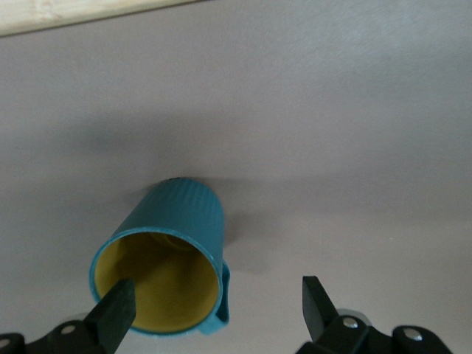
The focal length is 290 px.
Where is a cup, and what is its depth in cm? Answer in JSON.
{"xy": [166, 247], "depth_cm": 25.5}
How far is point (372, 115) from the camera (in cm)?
23.0
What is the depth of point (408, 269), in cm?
27.6
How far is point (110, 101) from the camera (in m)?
0.23
